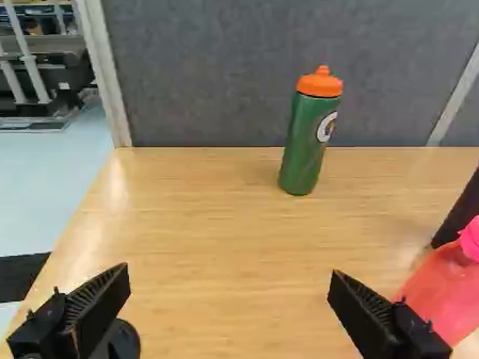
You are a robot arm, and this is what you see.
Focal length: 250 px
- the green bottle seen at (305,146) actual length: 8.7 inches
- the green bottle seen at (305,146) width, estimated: 2.9 inches
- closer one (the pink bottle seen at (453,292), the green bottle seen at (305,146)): The pink bottle
